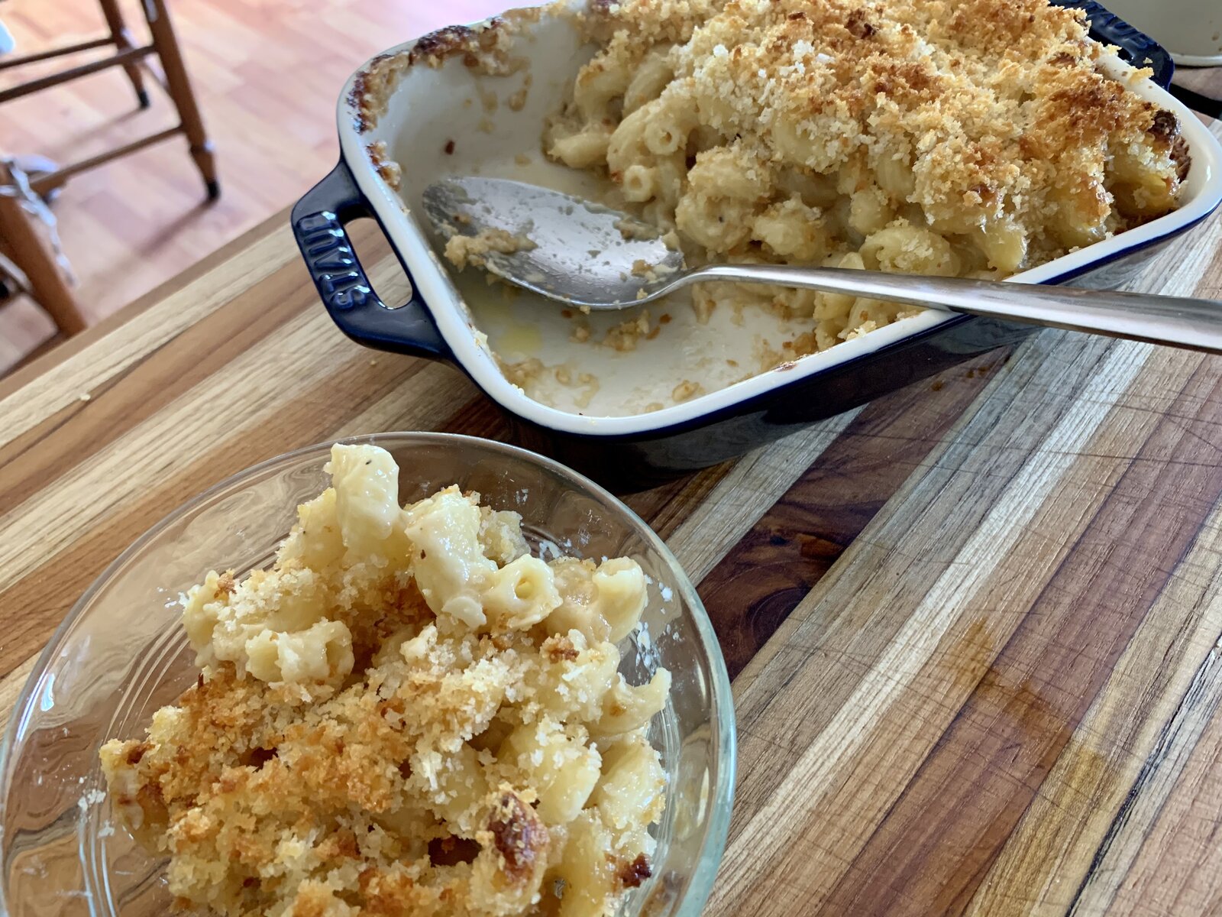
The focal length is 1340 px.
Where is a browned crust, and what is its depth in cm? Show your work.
Pixel: (517, 835)
Endpoints: (506, 792), (527, 879)
Size in the image = sqrt((527 - 506)^2 + (879 - 792)^2) = 89 px
Real size: about 2.3 cm
Distance = focal length * real size / size in the image = 1340 * 2.3 / 89 = 34.6 cm
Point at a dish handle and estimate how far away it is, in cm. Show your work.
Pixel: (351, 277)
Endpoints: (307, 193), (412, 354)
Size in the image = sqrt((412 - 307)^2 + (354 - 193)^2) = 192 px
Real size: about 7.1 cm
Distance = focal length * real size / size in the image = 1340 * 7.1 / 192 = 49.6 cm
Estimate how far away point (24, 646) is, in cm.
48.3
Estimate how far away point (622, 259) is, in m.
0.580
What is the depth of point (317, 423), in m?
0.545
